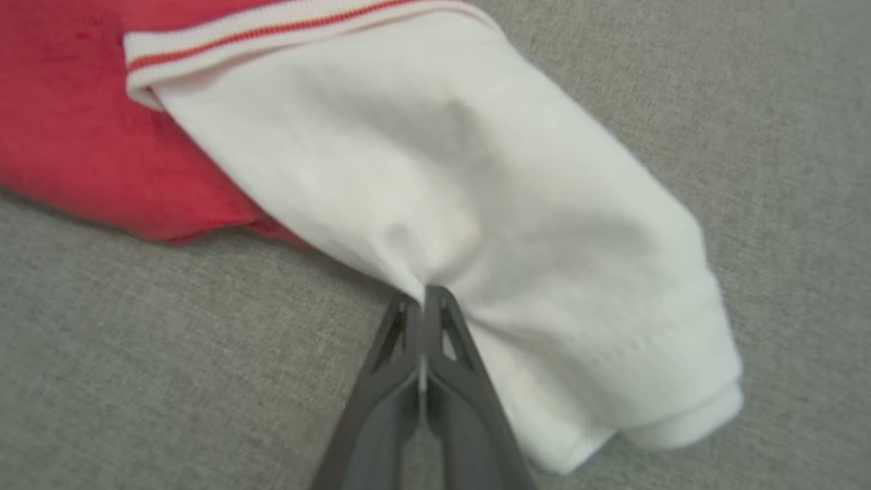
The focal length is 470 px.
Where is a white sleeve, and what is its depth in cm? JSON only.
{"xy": [394, 134], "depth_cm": 9.8}
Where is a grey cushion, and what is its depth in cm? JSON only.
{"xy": [75, 382], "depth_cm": 10.3}
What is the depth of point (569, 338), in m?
0.089
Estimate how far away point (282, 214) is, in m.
0.101
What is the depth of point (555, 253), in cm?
8.9
